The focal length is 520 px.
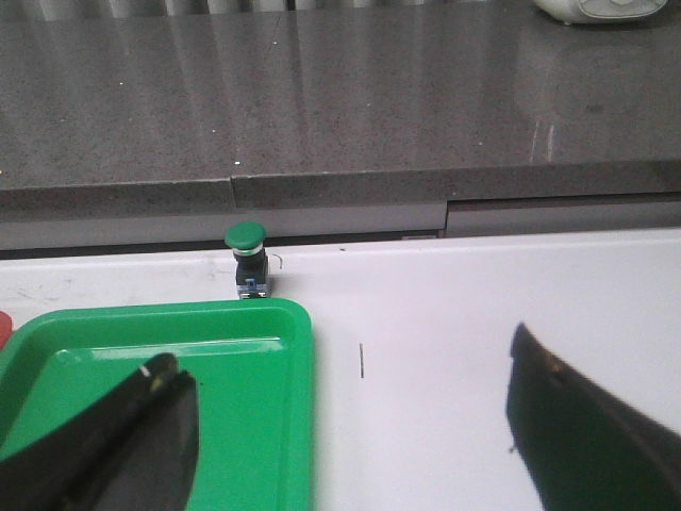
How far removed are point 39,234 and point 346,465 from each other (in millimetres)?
420

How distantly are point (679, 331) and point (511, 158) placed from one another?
0.723 ft

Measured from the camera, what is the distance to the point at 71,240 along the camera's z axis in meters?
0.585

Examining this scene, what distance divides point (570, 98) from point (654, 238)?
0.198 metres

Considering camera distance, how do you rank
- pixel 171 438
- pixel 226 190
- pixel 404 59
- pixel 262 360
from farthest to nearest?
pixel 404 59, pixel 226 190, pixel 262 360, pixel 171 438

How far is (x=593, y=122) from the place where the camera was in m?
0.597

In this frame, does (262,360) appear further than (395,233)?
No

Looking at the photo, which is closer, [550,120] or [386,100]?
[550,120]

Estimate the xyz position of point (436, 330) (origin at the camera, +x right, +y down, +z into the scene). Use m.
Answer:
(0.092, 0.081, 0.485)

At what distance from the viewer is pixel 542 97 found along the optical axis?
2.161 feet

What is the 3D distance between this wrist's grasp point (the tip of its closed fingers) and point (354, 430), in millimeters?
311

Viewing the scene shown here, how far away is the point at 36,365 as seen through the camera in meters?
0.460

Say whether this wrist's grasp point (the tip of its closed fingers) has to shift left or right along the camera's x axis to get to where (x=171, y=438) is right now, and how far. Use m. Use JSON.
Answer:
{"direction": "left", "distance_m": 0.036}

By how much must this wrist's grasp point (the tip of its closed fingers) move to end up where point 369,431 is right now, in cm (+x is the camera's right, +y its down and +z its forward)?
(2.2, 11.3, 28.9)

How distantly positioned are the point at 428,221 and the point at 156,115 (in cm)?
36.3

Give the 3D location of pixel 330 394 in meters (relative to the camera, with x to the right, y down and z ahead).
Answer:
(-0.006, 0.125, 0.433)

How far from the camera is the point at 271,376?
1.473 ft

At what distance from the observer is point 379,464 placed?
38.4 cm

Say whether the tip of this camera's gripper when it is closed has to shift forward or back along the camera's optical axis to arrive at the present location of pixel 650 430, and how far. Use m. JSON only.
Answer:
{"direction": "back", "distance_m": 0.038}

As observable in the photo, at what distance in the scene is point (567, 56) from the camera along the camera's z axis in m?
0.765

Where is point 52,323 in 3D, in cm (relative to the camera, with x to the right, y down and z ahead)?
(-25.2, 7.1, 46.8)

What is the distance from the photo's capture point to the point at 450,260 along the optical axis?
1.846ft

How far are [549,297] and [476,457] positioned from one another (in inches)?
7.66

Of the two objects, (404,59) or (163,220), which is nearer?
(163,220)

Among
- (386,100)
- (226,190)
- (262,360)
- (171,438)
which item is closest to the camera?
(171,438)

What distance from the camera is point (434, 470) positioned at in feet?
1.244

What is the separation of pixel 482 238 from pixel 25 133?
555 millimetres
